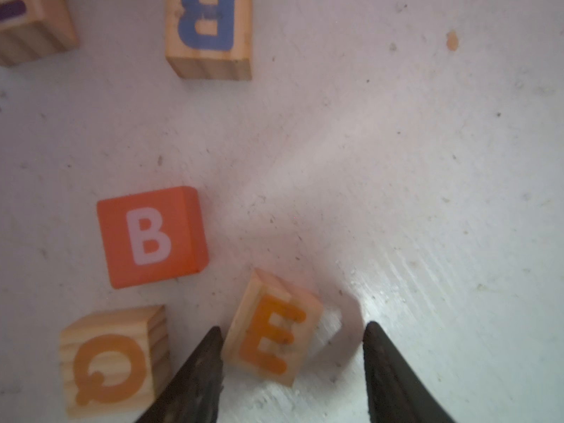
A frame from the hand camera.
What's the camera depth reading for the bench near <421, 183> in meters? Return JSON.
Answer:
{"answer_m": 0.101}
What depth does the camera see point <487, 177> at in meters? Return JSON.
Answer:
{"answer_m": 0.102}
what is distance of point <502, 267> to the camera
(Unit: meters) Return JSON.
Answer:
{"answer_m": 0.104}
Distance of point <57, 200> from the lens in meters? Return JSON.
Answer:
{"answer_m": 0.094}
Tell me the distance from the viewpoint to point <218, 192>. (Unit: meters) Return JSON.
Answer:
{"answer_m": 0.097}
